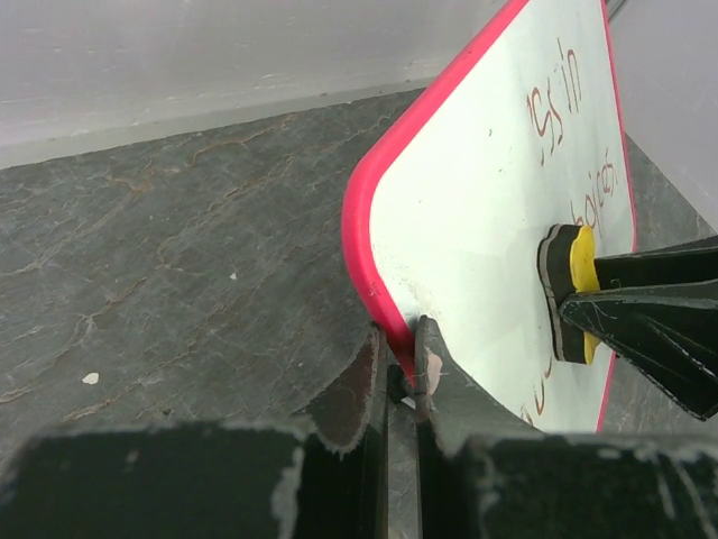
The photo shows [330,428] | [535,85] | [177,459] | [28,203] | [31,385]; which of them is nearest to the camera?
[177,459]

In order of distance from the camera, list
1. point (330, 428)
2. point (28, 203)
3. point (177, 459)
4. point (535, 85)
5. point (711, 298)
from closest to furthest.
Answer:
point (177, 459)
point (330, 428)
point (711, 298)
point (535, 85)
point (28, 203)

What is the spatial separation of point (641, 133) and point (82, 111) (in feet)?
2.073

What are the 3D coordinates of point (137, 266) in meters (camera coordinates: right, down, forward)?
(-0.135, -0.002, 0.314)

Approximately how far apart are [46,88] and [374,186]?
0.971 feet

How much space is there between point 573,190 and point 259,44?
0.264m

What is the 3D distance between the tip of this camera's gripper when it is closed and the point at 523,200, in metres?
0.100

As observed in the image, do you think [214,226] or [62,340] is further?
[214,226]

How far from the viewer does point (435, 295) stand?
5.96 inches

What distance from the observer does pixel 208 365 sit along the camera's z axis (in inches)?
11.63

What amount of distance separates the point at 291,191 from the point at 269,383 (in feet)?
0.497

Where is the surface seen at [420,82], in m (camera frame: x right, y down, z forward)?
(0.066, -0.198, 0.510)

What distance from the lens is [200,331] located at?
304 millimetres

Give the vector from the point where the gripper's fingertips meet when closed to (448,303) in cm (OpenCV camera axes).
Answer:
(1.5, -0.8, 0.9)

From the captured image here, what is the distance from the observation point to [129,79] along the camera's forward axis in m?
0.353

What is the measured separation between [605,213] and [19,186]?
15.16 inches

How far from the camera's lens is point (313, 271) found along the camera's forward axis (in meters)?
0.349

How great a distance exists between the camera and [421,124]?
14.9 cm

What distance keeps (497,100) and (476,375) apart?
110mm

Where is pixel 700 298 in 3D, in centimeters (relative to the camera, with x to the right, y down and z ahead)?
(13.9, 1.2, 18.2)

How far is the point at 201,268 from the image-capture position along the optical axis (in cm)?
32.6

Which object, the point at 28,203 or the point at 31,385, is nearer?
the point at 31,385

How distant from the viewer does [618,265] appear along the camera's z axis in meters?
0.235

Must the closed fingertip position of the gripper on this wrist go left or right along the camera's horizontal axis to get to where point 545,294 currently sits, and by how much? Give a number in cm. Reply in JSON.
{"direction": "right", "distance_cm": 7.9}

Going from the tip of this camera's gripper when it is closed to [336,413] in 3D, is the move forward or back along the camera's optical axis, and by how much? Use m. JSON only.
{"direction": "back", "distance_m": 0.068}

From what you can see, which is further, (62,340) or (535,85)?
(62,340)

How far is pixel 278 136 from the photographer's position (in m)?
0.405
